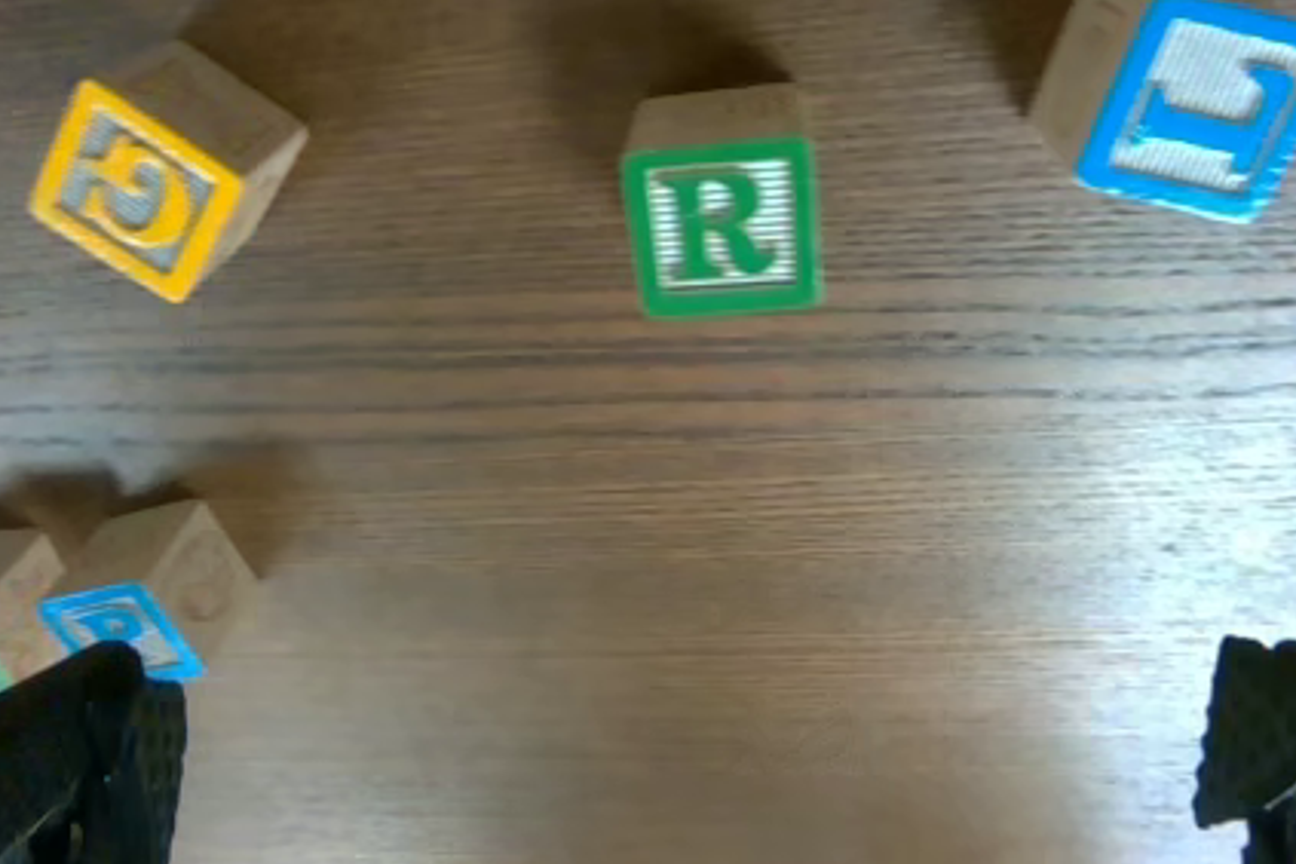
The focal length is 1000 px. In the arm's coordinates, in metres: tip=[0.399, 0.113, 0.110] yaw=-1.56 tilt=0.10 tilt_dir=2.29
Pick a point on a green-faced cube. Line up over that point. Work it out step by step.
Green-faced cube: at (721, 194)
Going straight down, the gripper lands at: (683, 306)
Error right in the image ≈ 0.006 m
Error up in the image ≈ 0.020 m
Image right, in the arm's axes = (cos(yaw), sin(yaw)) = (cos(-1.56), sin(-1.56)) = (0.011, -1.000)
Image up, in the arm's axes = (-sin(yaw), cos(yaw)) = (1.000, 0.011)
Move = error right × image right + error up × image up = 0.006 × (0.011, -1.000) + 0.020 × (1.000, 0.011) = (0.020, -0.006) m
Target = tip + move = (0.399, 0.113) + (0.020, -0.006) = (0.419, 0.107) m
Length of the move = √(0.020² + (-0.006)²) = 0.021 m
Lined up before moving (within 0.02 m)? 0.021 ≥ 0.02, so no
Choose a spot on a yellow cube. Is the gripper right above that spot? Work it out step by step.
Yellow cube: at (176, 148)
Going straight down, the gripper lands at: (683, 306)
Error right in the image ≈ -0.086 m
Error up in the image ≈ 0.025 m
Image right, in the arm's axes = (cos(yaw), sin(yaw)) = (cos(-1.56), sin(-1.56)) = (0.011, -1.000)
Image up, in the arm's axes = (-sin(yaw), cos(yaw)) = (1.000, 0.011)
Move = error right × image right + error up × image up = -0.086 × (0.011, -1.000) + 0.025 × (1.000, 0.011) = (0.024, 0.086) m
Target = tip + move = (0.399, 0.113) + (0.024, 0.086) = (0.423, 0.199) m
Length of the move = √(0.024² + 0.086²) = 0.089 m
Lined up (within 0.02 m)? 0.089 ≥ 0.02, so no
